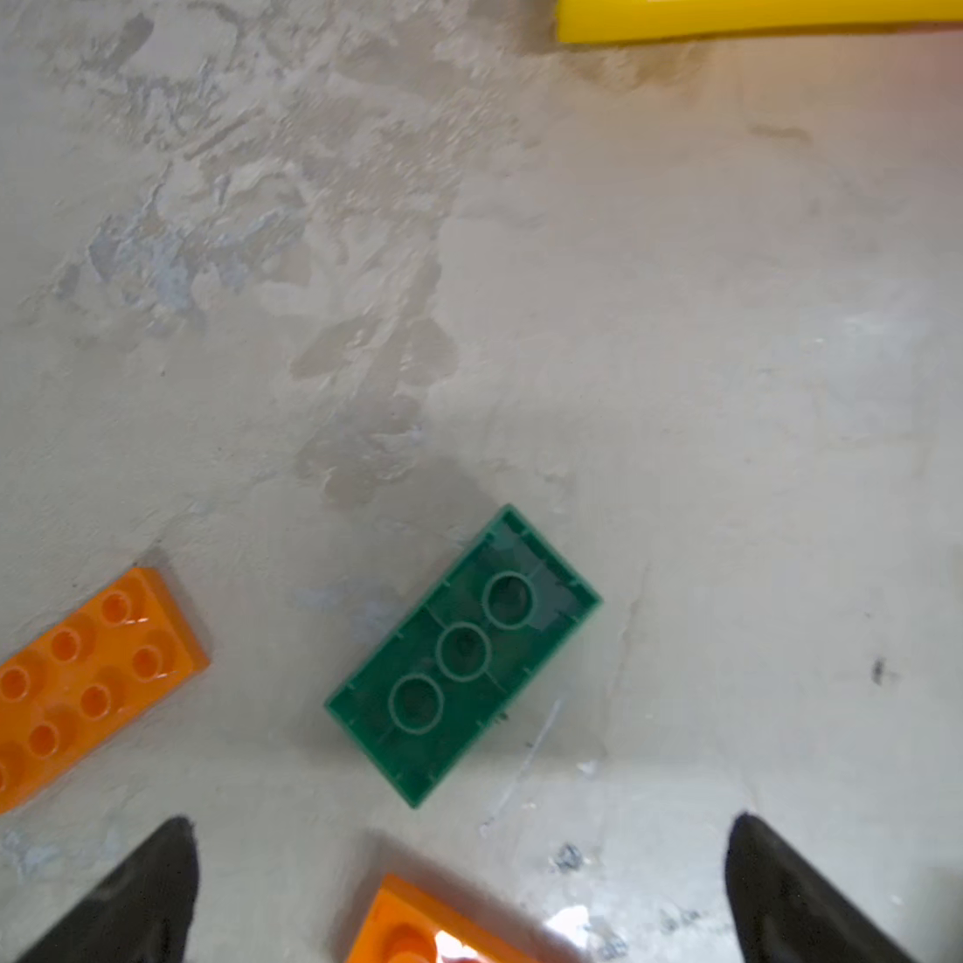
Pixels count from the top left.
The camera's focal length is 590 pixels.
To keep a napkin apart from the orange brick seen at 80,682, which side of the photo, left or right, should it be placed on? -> Right
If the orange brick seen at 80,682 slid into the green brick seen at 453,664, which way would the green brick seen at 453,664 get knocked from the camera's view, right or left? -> Right
